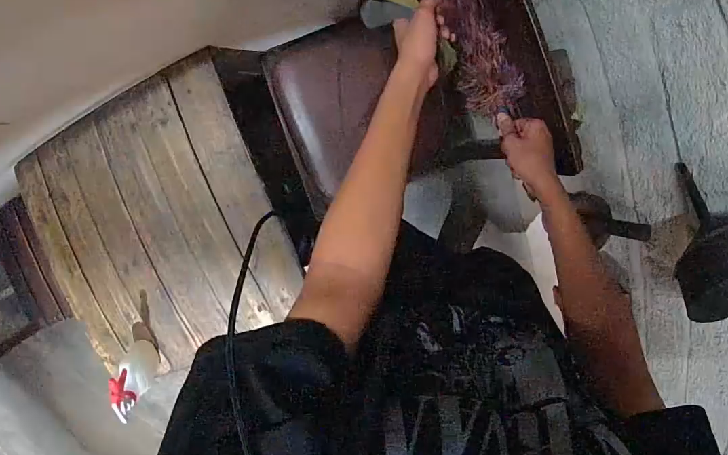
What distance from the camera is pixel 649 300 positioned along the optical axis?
83.6 cm

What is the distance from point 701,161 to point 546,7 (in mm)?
549

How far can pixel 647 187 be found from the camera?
72.5 cm

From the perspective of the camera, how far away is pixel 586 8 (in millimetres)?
675

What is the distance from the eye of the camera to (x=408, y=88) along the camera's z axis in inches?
17.02

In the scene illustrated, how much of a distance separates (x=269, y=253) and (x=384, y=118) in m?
0.483

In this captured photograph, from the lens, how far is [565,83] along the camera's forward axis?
2.458ft

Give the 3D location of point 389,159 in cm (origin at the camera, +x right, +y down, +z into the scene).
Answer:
(2.5, -6.8, 41.1)

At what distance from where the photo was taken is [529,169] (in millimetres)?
483

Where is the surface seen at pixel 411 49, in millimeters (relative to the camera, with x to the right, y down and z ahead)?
(53, -200, 436)

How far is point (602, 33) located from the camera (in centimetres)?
67.4

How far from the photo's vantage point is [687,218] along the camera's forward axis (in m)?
0.612

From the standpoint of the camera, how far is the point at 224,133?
0.752 metres

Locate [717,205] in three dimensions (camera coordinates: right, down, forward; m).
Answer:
(0.587, -0.014, 0.511)
